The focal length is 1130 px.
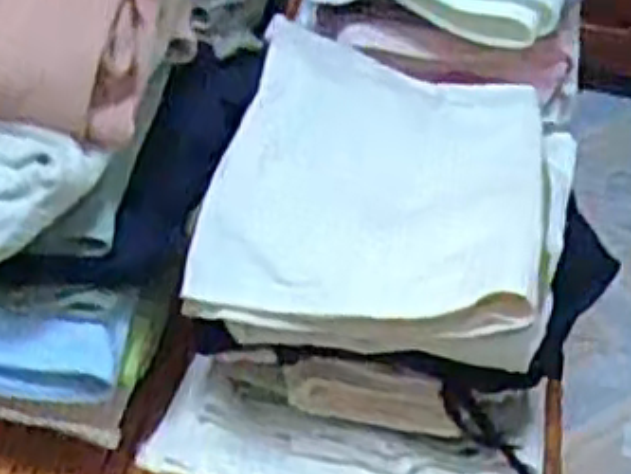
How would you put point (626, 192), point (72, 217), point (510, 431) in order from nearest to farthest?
point (72, 217) → point (510, 431) → point (626, 192)

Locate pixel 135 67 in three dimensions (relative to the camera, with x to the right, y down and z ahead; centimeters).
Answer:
(-10.4, -9.8, 65.2)

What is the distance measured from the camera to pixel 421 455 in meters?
0.737

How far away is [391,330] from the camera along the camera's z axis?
2.120 ft

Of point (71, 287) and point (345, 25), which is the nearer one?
point (71, 287)

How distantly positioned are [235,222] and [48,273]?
115mm

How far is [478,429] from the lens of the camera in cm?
71.9

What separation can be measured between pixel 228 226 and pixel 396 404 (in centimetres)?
16.5

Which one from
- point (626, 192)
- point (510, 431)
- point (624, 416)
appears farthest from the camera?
point (626, 192)

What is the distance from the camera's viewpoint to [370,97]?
31.14 inches

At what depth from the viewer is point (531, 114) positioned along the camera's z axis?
812 millimetres

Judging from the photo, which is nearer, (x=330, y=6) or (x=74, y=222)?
(x=74, y=222)

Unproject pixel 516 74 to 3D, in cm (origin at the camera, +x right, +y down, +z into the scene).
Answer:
(16.3, -13.2, 92.6)

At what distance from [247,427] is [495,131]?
0.261m

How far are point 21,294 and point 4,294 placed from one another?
1.0cm

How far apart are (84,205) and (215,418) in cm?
19.0

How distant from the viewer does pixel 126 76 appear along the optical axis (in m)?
0.634

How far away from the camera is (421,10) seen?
88.7 cm

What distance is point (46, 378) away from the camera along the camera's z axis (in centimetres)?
66.8

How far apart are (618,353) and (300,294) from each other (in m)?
0.981

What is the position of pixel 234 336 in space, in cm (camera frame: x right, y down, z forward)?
(-4.9, 6.0, 68.3)

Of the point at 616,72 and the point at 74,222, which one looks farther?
the point at 616,72

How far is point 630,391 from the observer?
1508 mm
